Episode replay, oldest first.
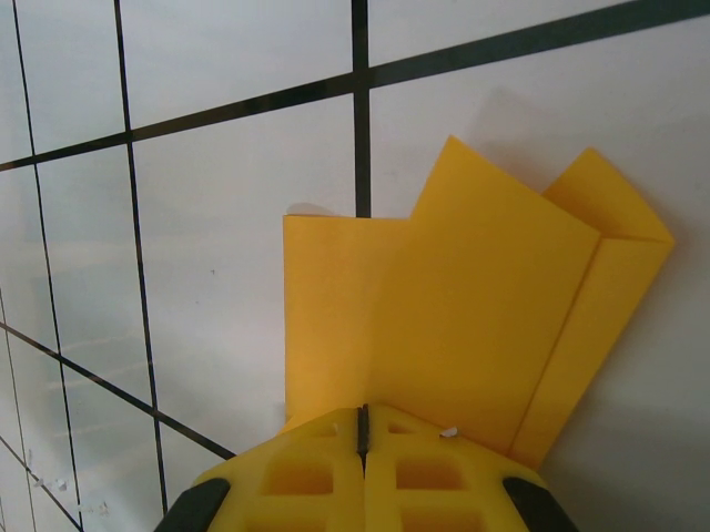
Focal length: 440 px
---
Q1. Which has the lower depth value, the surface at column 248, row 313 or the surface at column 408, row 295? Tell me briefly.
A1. Looks like the surface at column 408, row 295.

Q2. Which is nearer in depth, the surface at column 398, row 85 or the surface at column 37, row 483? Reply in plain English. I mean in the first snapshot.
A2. The surface at column 398, row 85, by the look of it.

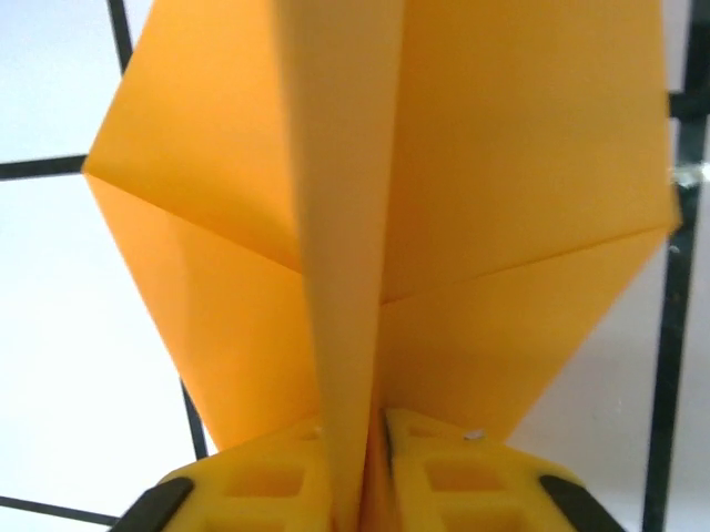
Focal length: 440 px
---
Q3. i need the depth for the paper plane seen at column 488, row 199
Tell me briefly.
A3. Depth: 7.7 cm.

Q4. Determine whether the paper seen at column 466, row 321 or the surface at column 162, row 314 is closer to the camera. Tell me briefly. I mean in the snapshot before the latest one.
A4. The paper seen at column 466, row 321, it seems.

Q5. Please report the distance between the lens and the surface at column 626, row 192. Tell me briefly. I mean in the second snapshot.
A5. 7.2 cm from the camera.

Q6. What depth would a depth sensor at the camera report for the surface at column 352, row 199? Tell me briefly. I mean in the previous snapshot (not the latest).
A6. Approximately 9.1 cm.

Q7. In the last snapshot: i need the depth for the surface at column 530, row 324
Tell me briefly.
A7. Estimated at 8.1 cm.

